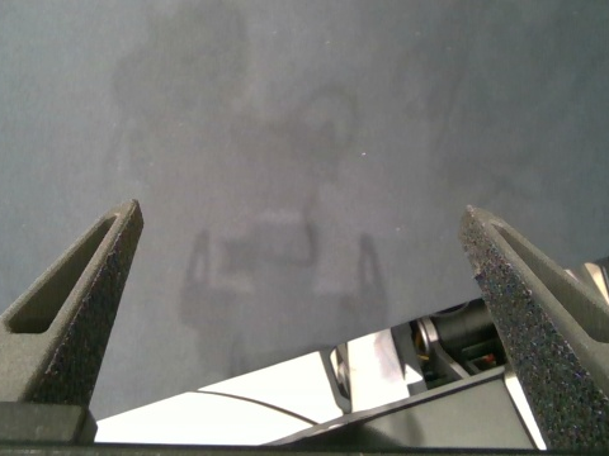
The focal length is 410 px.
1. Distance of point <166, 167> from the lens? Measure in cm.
approximately 26.1 centimetres
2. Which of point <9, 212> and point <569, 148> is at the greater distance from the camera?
point <569, 148>
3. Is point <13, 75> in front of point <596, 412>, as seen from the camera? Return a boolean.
false
